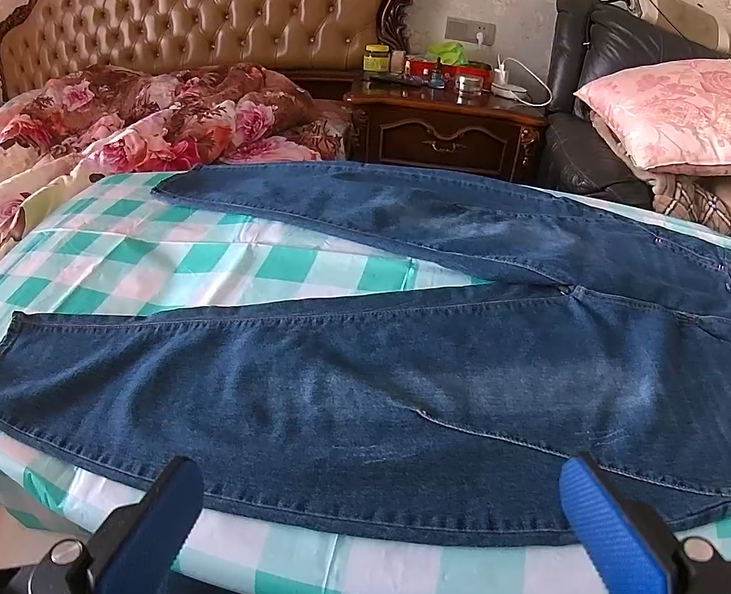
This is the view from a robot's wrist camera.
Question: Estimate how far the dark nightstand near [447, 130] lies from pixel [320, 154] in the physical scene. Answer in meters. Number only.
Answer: 0.365

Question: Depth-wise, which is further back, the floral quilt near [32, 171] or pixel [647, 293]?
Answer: floral quilt near [32, 171]

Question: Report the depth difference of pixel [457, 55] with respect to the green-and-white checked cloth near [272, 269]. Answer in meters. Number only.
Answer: 0.819

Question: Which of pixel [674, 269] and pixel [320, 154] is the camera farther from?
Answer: pixel [320, 154]

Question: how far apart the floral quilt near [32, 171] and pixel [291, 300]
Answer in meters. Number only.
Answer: 0.812

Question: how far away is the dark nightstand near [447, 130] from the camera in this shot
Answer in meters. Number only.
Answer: 1.163

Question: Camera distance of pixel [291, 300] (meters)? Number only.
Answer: 0.422

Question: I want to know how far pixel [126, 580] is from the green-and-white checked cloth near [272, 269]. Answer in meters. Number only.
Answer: 0.420

